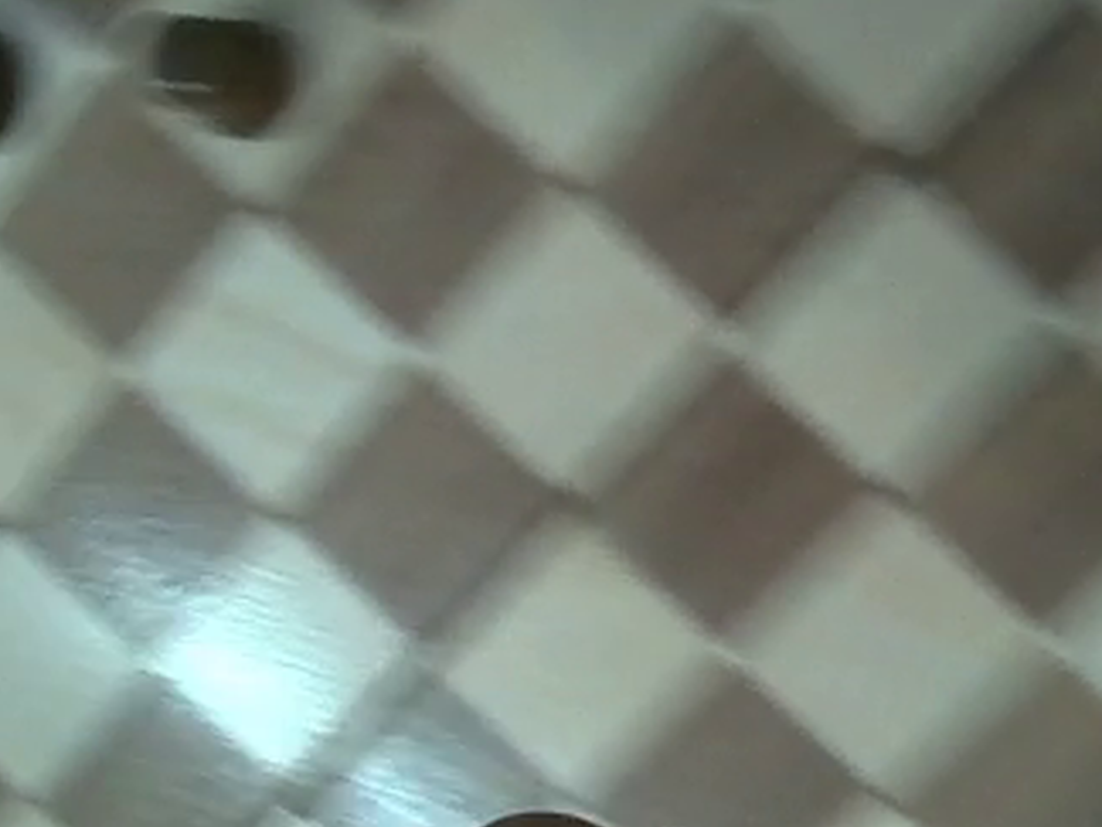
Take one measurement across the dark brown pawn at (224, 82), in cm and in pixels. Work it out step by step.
Actual span ≈ 1.4 cm
Endpoints: (224, 18), (224, 131)
Span in the image = 131 - 18 = 113 px
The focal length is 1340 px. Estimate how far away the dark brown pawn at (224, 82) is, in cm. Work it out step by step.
Distance from the camera = focal length · actual span / span in the image = 1340 · 1.4 / 113 = 16.6 cm
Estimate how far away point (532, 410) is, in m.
0.180
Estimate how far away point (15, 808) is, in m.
0.202
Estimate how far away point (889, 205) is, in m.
0.168
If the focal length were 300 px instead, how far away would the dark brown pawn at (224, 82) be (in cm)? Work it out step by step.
Distance from the camera = focal length · actual span / span in the image = 300 · 1.4 / 113 = 3.7 cm
